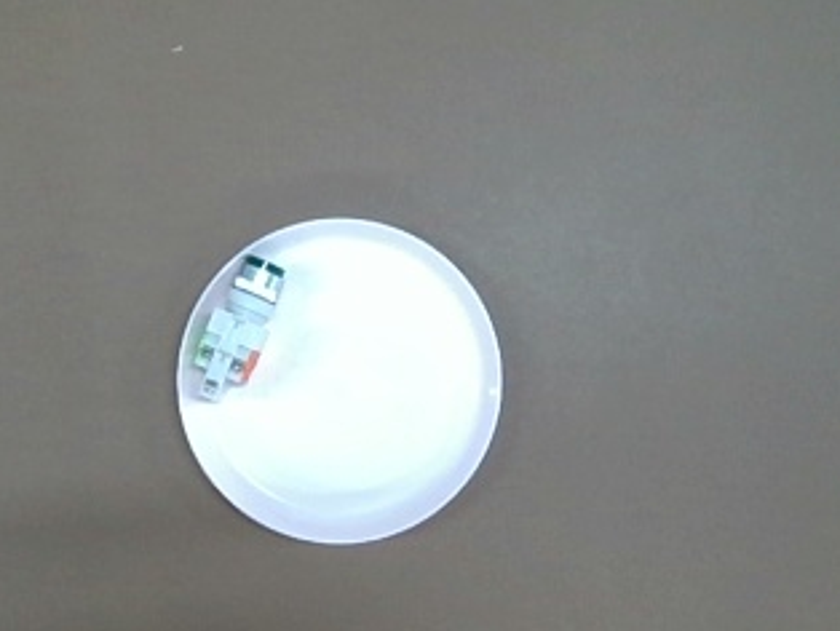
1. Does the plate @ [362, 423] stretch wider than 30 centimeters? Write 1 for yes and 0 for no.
0
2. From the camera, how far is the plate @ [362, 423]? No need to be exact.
61 centimeters.
